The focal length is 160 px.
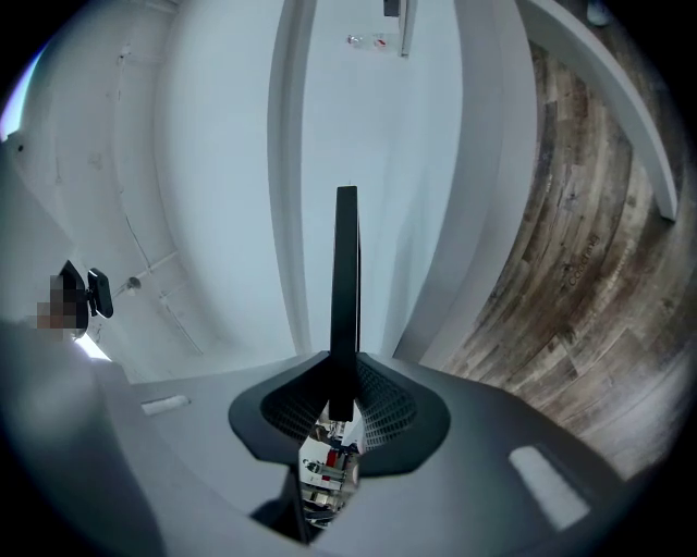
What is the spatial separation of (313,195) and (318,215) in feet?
0.457

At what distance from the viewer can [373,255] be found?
1120 mm

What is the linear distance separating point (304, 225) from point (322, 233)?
0.145 metres

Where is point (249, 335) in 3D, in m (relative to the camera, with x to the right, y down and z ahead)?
(-1.328, 0.838, 1.979)

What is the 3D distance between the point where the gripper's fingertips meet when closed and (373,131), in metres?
1.045

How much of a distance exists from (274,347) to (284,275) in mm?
1292

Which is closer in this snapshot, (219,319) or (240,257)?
(240,257)

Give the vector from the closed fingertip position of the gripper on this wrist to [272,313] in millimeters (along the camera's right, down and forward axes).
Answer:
(-751, 350, 1460)

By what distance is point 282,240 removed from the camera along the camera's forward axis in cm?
110.5

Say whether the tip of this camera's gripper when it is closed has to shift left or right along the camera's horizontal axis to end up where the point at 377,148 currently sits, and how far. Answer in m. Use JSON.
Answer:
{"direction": "right", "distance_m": 0.173}

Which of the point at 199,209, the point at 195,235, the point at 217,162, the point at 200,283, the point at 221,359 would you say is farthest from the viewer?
the point at 221,359

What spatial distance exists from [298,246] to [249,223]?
1.314ft

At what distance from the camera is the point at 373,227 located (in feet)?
3.342

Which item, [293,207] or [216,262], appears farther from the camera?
[216,262]

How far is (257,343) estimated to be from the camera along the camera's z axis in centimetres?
204.8

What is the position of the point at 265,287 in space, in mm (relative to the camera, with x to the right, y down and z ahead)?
(-736, 120, 1383)

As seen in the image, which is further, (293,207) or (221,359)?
(221,359)

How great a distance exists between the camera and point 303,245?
1199 millimetres

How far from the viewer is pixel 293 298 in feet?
4.788

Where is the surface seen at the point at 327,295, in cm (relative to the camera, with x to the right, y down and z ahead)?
(-17.4, 18.2, 141.3)

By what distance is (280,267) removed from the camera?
1199mm

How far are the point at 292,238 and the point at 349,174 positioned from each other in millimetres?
612

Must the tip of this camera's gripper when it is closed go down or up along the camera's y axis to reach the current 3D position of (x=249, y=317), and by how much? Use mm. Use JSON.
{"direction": "down", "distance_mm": 445}

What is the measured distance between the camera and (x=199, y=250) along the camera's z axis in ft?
4.401

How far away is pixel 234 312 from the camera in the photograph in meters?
1.759

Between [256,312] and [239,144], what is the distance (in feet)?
5.089

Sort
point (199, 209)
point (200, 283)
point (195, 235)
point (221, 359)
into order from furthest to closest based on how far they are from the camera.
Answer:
point (221, 359) → point (200, 283) → point (195, 235) → point (199, 209)
